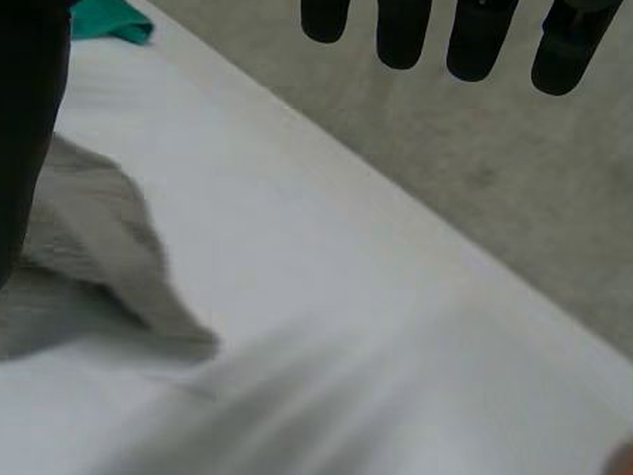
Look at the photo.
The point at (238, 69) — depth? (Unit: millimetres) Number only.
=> 808
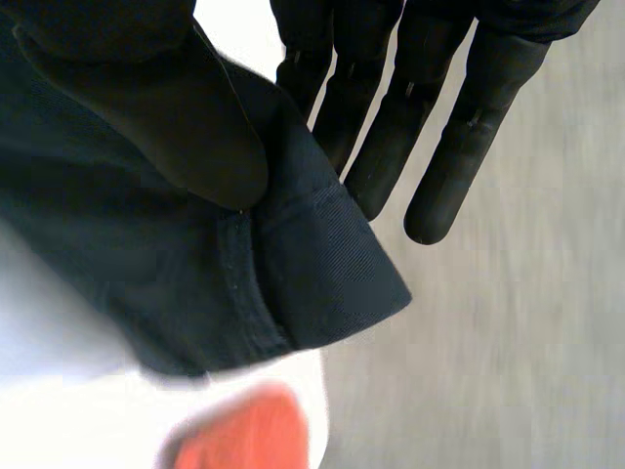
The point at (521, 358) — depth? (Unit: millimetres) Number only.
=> 543
